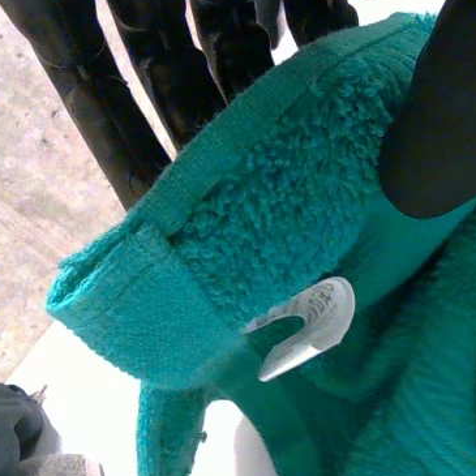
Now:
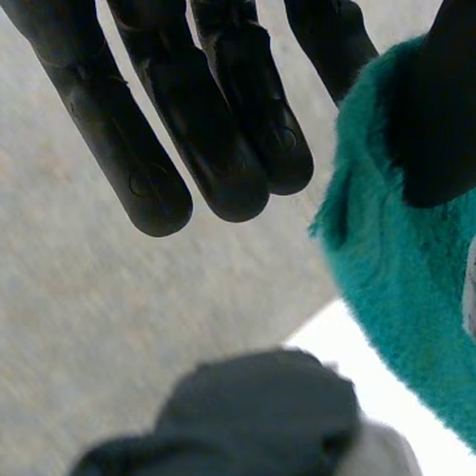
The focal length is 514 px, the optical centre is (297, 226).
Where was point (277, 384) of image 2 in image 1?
out of view
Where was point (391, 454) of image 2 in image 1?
out of view
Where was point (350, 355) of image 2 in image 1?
[64, 371]
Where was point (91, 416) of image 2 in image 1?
out of view
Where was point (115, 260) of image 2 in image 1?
out of view
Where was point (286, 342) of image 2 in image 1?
[9, 379]
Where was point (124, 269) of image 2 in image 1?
out of view
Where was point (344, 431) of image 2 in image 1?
out of view
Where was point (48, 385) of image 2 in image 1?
out of view
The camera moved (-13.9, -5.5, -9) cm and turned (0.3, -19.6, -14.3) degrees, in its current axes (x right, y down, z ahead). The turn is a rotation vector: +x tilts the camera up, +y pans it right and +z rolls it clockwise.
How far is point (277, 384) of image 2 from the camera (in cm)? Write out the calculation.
Same point in image 1: out of view, so can't triangulate
Depth by eye: about 48.0 cm
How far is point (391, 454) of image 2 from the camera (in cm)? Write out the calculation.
Same point in image 1: out of view, so can't triangulate
Depth by eye: about 41.7 cm
